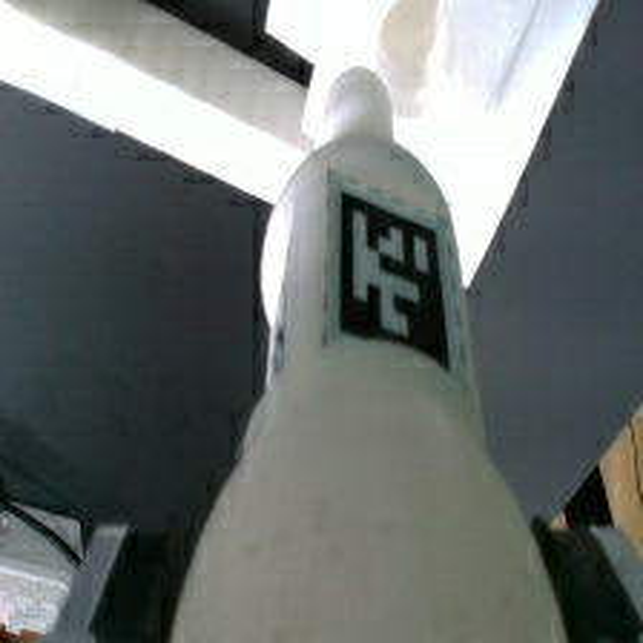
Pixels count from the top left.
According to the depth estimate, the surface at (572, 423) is 0.318 m from the camera.
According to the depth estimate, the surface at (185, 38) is 0.194 m from the camera.
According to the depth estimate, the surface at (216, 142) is 0.189 m from the camera.
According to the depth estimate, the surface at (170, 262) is 0.258 m from the camera.
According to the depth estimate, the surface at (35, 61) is 0.175 m from the camera.
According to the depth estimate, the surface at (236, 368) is 0.294 m from the camera.
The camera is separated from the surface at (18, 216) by 0.247 m.
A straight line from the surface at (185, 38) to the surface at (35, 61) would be 0.056 m long.
